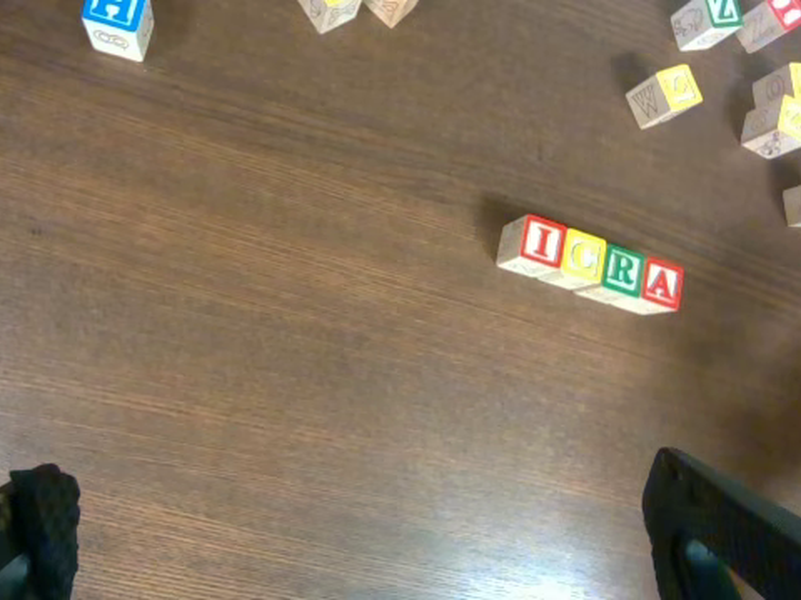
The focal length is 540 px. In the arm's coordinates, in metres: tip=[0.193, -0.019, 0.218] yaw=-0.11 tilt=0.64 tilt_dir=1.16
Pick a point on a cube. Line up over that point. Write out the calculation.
Cube: pixel (107, 27)
Spot straight below the gripper: (256, 414)
Offset right in the picture ≈ -0.092 m
Offset up in the picture ≈ 0.216 m
Picture right, in the arm's axes = (cos(yaw), sin(yaw)) = (cos(-0.11), sin(-0.11)) = (0.994, -0.110)
Picture up, in the arm's axes = (-sin(yaw), cos(yaw)) = (0.110, 0.994)
Move = offset right · picture right + offset up · picture up = -0.092 · (0.994, -0.110) + 0.216 · (0.110, 0.994) = (-0.068, 0.225) m
New position = tip + move = (0.193, -0.019) + (-0.068, 0.225) = (0.125, 0.206) m
Distance to move = √((-0.068)² + 0.225²) = 0.235 m
Lined up before the move (within 0.02 m)? 0.235 ≥ 0.02, so no
